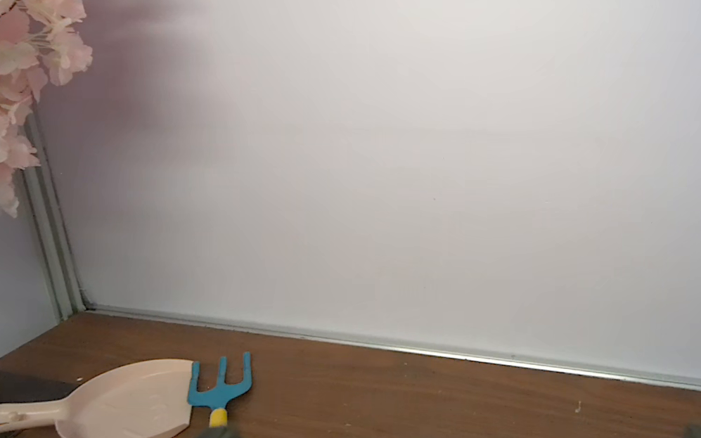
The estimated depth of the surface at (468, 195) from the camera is 595 millimeters.
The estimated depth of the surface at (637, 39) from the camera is 455 millimeters.
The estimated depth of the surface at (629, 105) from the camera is 479 millimeters.
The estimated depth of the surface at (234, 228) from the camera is 770 millimeters.
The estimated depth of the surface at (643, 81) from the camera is 465 millimeters.
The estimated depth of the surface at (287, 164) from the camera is 698 millimeters.
